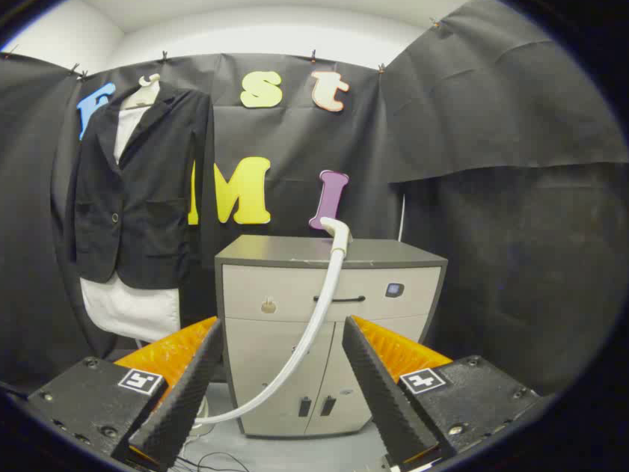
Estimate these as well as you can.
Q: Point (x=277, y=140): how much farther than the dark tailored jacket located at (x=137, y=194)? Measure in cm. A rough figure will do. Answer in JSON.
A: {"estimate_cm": 50}
